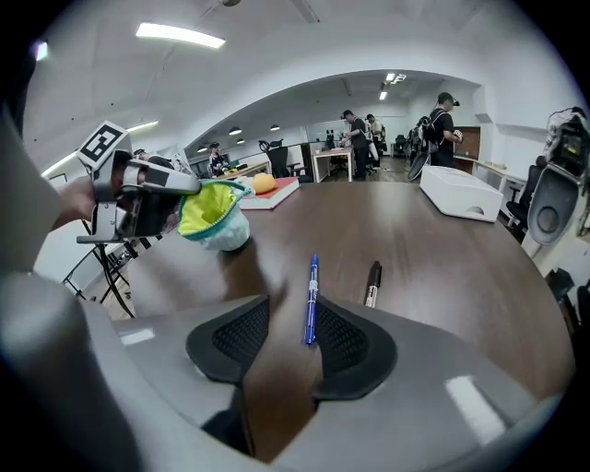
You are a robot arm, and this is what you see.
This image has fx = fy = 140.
- the black pen at (372, 284) distance to camera (m): 0.17
- nearer to lens (the spot at pixel (293, 166) / the spot at pixel (348, 274)): spot at pixel (348, 274)
- farther object (the spot at pixel (253, 213) | the spot at pixel (363, 165)): spot at pixel (363, 165)
